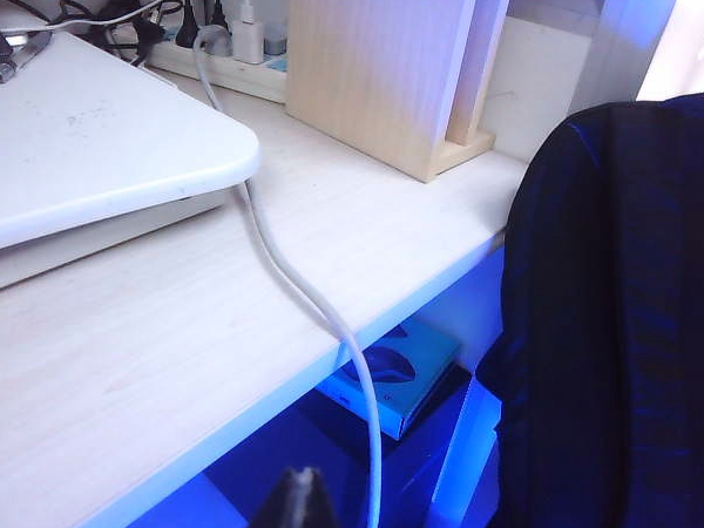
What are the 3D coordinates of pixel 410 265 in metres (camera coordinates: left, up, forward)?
(-0.043, -0.001, 0.396)

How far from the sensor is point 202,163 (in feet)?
1.212

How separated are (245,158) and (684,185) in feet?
1.099

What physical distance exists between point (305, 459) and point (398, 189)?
1.335ft

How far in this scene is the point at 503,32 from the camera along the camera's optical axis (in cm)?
52.5

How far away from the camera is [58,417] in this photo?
10.32 inches

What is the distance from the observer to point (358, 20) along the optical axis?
49.4 cm

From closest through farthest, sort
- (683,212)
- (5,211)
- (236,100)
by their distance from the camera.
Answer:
1. (5,211)
2. (683,212)
3. (236,100)

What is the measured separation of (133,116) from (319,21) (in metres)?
0.216

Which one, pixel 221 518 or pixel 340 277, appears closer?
pixel 340 277

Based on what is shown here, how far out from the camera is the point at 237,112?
1.932 feet

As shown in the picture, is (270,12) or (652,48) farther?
(270,12)

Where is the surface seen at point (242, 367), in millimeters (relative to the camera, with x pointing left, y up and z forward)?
(62, -59, 300)

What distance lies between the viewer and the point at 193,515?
3.109 ft

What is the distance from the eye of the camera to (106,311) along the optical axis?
1.054ft

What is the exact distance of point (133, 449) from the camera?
0.254 meters

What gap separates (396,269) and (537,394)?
0.447 ft

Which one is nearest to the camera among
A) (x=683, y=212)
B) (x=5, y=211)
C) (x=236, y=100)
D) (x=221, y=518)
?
(x=5, y=211)

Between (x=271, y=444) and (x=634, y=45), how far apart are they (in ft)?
2.105

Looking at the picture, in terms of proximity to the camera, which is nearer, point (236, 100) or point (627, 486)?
point (627, 486)

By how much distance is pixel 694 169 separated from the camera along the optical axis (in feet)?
1.378

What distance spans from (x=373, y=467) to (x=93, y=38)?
1.881 feet

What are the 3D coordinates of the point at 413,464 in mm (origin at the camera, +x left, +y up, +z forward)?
(-84, -274, 728)
